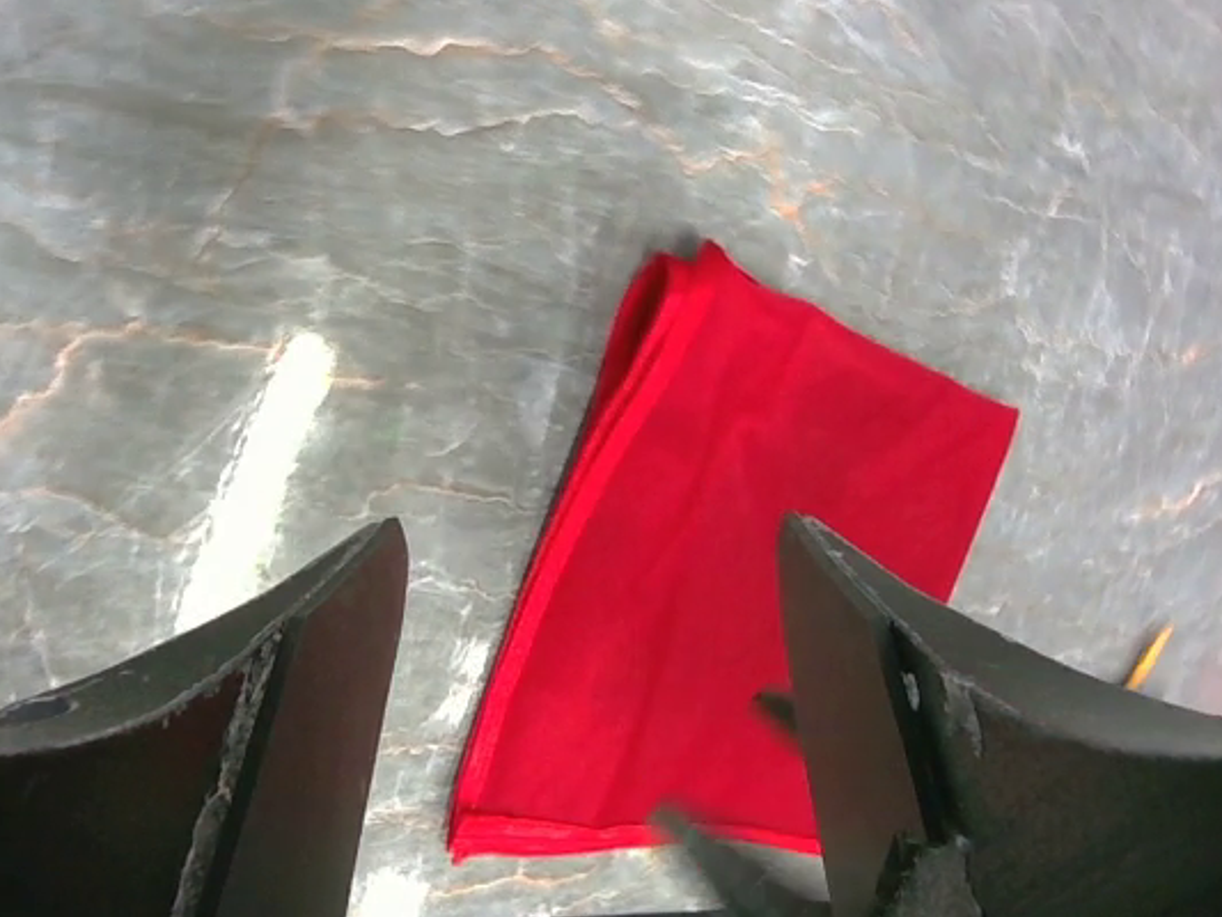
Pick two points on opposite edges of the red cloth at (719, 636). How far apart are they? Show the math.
True size ≈ 23.2 cm
Endpoints: (643, 845), (834, 322)
Size in pixels = sqrt((834 - 643)^2 + (845 - 322)^2) = 557 px
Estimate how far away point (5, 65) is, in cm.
19.9
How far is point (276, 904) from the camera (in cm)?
9.1
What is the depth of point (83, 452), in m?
0.228
